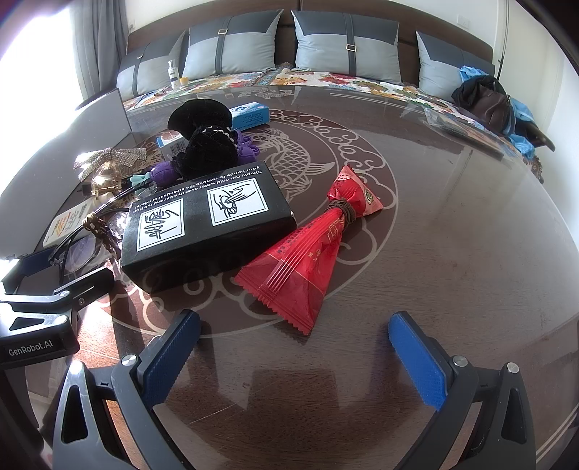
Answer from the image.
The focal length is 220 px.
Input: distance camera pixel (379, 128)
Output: Around 26.2 cm.
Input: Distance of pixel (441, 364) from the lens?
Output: Around 6.1 cm.
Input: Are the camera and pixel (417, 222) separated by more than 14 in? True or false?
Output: False.
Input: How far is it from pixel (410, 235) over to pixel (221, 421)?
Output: Around 16.9 cm.
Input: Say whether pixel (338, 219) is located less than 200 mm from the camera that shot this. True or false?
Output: True.
